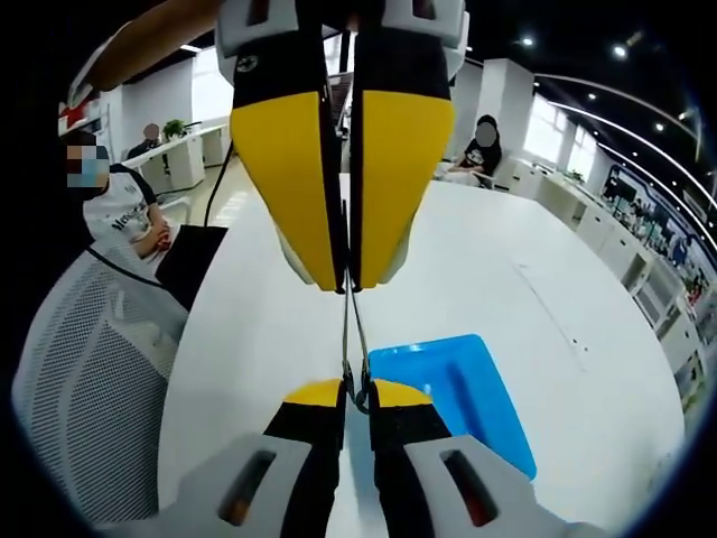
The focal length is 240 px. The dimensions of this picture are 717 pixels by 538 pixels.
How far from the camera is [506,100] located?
263.3cm

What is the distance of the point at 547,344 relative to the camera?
0.270m

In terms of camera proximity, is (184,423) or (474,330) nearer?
(184,423)

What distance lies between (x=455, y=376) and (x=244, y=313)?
0.266 meters

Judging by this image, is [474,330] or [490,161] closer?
[474,330]

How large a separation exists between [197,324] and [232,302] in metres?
0.059

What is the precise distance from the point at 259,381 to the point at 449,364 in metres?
0.207

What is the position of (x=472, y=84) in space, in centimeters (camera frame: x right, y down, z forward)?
(203.3, -345.5, 292.1)

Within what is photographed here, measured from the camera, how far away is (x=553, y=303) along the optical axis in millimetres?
342

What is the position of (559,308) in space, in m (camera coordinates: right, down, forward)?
(0.380, 0.067, 0.331)

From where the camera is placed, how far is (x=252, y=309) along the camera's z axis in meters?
0.282

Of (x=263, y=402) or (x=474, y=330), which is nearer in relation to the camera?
(x=263, y=402)

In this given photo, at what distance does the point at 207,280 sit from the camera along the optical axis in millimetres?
309

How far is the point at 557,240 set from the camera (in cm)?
56.8

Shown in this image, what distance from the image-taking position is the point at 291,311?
289 mm

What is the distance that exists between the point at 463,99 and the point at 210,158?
455.1 cm

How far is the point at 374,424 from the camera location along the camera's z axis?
7.3 cm
